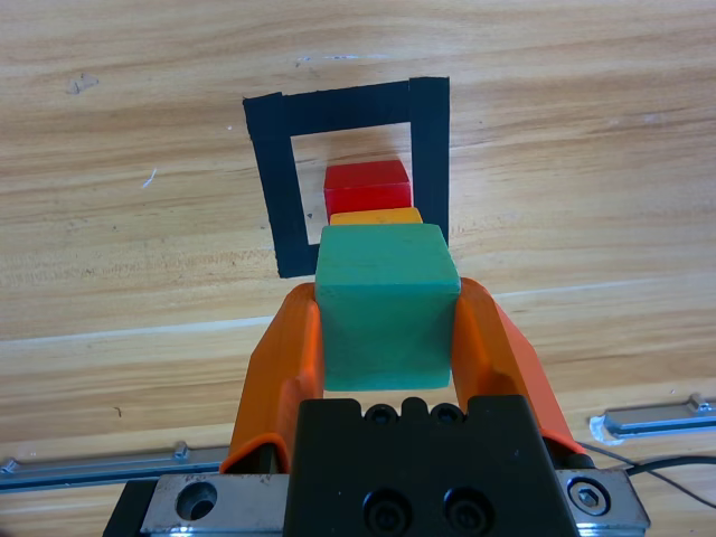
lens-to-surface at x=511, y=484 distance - 65 mm.
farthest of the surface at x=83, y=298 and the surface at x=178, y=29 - The surface at x=83, y=298.
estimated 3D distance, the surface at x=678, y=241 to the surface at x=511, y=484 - 265 mm.
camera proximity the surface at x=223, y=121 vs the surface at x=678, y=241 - The surface at x=223, y=121.
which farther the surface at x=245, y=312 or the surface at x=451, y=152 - The surface at x=245, y=312.
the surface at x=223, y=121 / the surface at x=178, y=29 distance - 44 mm.
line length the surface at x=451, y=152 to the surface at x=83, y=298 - 237 mm.
